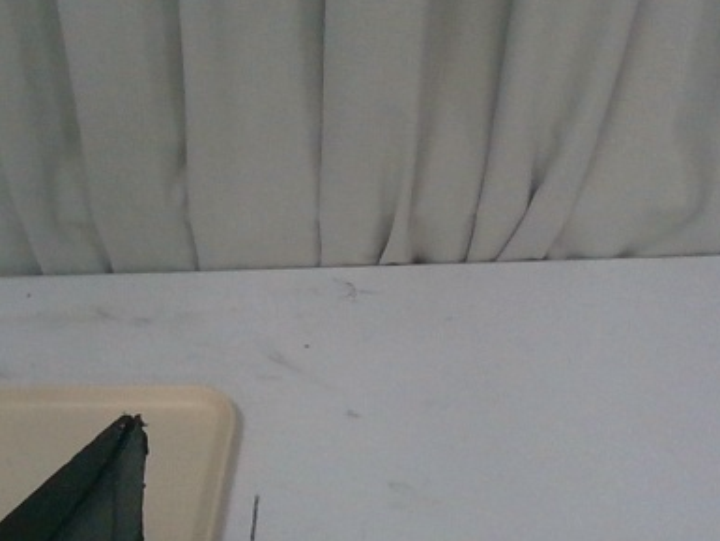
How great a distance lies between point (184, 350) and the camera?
550 millimetres

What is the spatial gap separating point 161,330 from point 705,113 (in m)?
0.45

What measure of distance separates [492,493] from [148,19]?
36.5 cm

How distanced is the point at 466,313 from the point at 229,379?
19.0cm

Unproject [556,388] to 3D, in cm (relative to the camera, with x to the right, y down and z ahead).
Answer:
(13.4, 8.1, 51.2)

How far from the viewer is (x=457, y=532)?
41.3cm

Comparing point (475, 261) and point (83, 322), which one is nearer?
point (83, 322)

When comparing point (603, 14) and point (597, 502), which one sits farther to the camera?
point (603, 14)

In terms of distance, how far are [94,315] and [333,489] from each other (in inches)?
10.30

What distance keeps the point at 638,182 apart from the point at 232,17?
0.34 m

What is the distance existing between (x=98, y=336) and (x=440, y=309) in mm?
264

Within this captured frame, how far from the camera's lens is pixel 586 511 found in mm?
424

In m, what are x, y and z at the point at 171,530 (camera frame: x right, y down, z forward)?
(-0.104, 0.143, 0.411)

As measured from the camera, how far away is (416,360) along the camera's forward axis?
21.23 inches

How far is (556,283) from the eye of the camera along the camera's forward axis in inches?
24.41

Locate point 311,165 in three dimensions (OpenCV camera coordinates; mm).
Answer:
(-37, -79, 562)

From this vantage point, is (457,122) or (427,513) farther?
(457,122)

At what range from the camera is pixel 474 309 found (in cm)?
59.0

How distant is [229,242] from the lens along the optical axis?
608 mm

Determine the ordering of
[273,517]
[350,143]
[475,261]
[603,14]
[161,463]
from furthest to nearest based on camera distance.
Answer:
[475,261] > [350,143] > [603,14] > [161,463] > [273,517]

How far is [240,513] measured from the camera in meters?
0.42

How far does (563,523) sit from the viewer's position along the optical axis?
417 millimetres

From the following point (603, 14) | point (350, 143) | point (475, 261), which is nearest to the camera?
point (603, 14)
